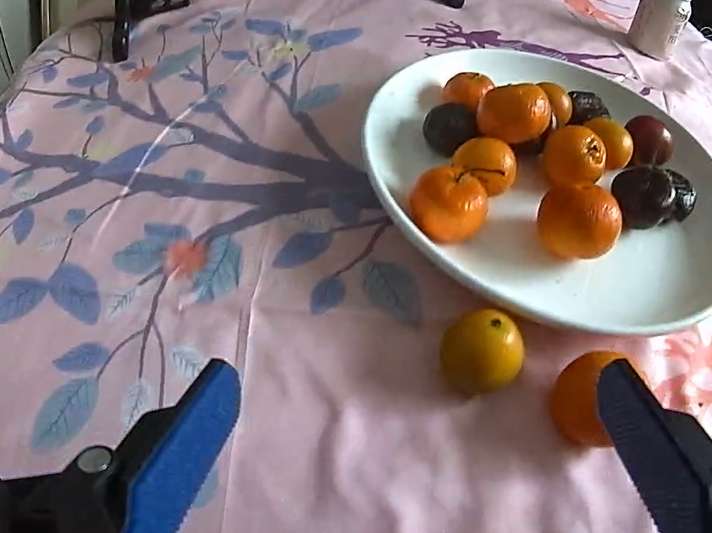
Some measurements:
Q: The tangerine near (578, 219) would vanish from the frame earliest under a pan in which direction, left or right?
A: left
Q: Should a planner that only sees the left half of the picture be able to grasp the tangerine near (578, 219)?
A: no
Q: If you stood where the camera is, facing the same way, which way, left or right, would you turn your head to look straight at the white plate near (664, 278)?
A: right
